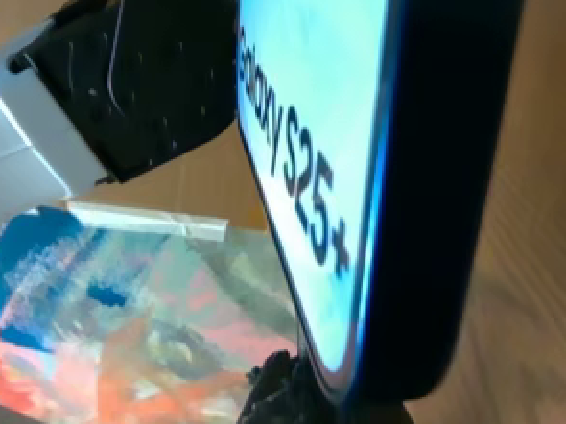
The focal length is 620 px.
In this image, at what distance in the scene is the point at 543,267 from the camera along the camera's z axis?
0.325 m

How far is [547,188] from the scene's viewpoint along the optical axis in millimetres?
328

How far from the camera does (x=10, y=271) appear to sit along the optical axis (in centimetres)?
97.6

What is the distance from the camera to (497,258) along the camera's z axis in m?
0.372

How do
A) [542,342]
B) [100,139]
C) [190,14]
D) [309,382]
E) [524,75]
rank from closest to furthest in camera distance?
[309,382] < [190,14] < [100,139] < [542,342] < [524,75]

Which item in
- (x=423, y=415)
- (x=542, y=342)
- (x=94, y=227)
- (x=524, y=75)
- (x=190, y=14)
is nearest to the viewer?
(x=190, y=14)

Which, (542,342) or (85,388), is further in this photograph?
(85,388)

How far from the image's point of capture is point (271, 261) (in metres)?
0.998

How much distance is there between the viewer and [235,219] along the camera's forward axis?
95.1 centimetres

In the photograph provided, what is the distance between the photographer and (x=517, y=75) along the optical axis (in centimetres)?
37.0

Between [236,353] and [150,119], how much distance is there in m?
0.898

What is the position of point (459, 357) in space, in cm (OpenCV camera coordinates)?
(11.4, 9.4, 40.5)

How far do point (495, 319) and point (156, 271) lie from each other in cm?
70.3

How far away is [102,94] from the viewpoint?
0.215m

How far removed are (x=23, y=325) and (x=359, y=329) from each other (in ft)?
3.537

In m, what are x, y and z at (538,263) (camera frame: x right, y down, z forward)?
(0.137, 0.028, 0.331)

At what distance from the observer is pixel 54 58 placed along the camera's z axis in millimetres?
211

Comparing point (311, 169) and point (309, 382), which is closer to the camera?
point (311, 169)

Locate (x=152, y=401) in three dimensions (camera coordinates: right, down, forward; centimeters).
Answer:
(-22.5, 32.8, 111.1)

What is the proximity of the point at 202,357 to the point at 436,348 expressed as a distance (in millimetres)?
1068

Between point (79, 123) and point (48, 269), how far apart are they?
817 mm

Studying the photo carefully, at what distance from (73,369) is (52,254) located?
221 mm
